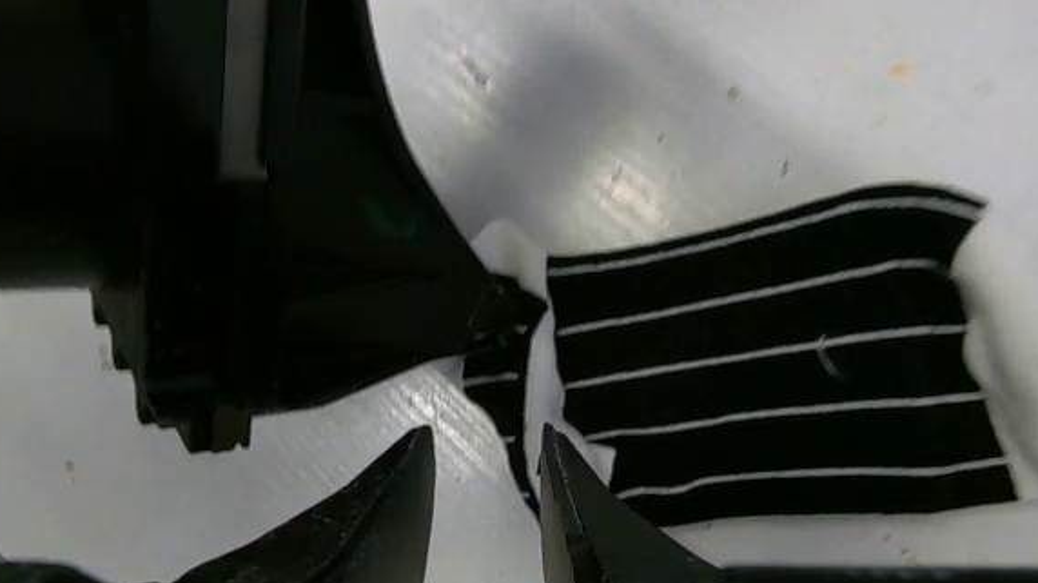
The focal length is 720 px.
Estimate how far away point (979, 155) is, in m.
0.186
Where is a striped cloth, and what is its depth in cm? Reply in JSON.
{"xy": [768, 364], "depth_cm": 19.4}
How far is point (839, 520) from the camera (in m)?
0.193
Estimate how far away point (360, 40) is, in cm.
12.4
